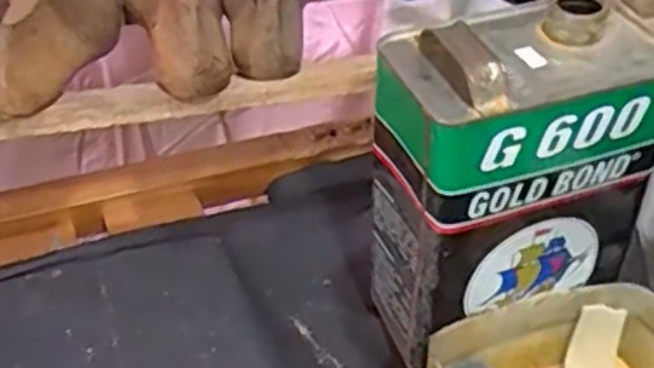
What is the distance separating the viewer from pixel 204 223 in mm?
730

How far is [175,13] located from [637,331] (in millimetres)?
403

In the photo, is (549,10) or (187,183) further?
(187,183)

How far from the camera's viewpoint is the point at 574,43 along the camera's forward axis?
521mm

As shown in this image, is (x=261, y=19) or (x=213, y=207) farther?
(x=213, y=207)

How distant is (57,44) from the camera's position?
55.9 centimetres

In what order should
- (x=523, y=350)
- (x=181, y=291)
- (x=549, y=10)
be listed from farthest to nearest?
1. (x=181, y=291)
2. (x=523, y=350)
3. (x=549, y=10)

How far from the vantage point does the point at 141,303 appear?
0.65 meters

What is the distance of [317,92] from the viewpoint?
61.4 centimetres

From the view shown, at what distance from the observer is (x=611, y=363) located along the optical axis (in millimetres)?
597

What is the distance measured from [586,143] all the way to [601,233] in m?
0.10

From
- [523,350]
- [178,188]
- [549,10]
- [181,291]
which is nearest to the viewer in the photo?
[549,10]

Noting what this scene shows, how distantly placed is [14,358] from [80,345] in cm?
4.9

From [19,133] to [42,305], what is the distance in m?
0.16

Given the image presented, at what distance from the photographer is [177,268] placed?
68.3 cm

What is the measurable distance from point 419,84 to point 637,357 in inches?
10.86

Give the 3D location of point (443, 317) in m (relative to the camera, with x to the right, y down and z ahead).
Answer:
(0.078, 0.090, 0.555)

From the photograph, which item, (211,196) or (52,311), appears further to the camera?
(211,196)

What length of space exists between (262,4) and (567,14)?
202 mm

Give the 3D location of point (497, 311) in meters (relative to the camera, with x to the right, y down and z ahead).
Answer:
(0.117, 0.087, 0.568)

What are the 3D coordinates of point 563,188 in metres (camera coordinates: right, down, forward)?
(0.148, 0.003, 0.522)

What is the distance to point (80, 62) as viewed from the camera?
58.8 centimetres

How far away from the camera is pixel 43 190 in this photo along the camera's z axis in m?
0.74
